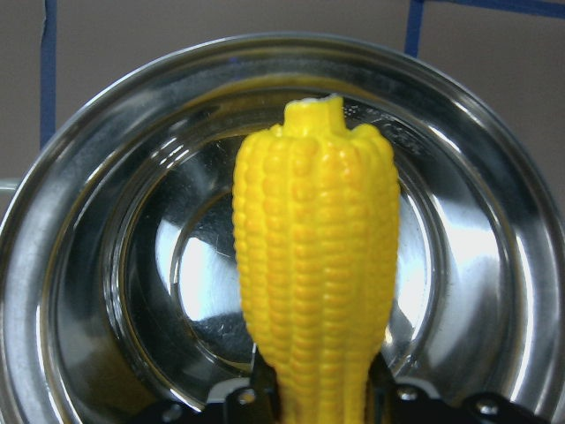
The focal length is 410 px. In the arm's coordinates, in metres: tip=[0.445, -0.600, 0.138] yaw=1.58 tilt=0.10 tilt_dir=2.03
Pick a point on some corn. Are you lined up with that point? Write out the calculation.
Corn: at (316, 181)
Spot straight below the gripper: (314, 360)
Offset right in the picture ≈ -0.003 m
Offset up in the picture ≈ 0.069 m
Picture right, in the arm's axes = (cos(yaw), sin(yaw)) = (cos(1.58), sin(1.58)) = (-0.009, 1.000)
Picture up, in the arm's axes = (-sin(yaw), cos(yaw)) = (-1.000, -0.009)
Move = offset right * picture right + offset up * picture up = -0.003 * (-0.009, 1.000) + 0.069 * (-1.000, -0.009) = (-0.069, -0.004) m
Target = tip + move = (0.445, -0.600) + (-0.069, -0.004) = (0.376, -0.604) m
Length of the move = sqrt((-0.069)^2 + (-0.004)^2) = 0.069 m
Lined up (within 0.02 m)? 0.069 >= 0.02, so no
